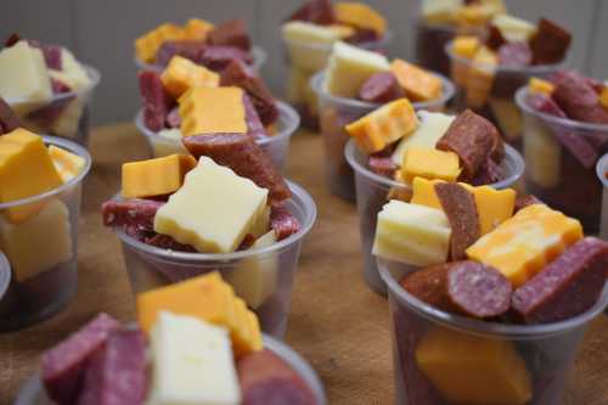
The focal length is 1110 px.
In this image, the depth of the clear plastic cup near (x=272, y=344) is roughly three hundred fourteen millimetres.
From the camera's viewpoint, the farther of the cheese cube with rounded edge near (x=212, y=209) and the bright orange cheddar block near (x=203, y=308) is the cheese cube with rounded edge.
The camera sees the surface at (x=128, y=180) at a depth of three hundred seventy-two millimetres.
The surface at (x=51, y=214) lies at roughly three hundred ninety-three millimetres from the camera.
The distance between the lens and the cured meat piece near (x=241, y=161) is three hundred seventy-nine millimetres.
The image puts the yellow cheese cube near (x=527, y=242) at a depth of three hundred forty-one millimetres.
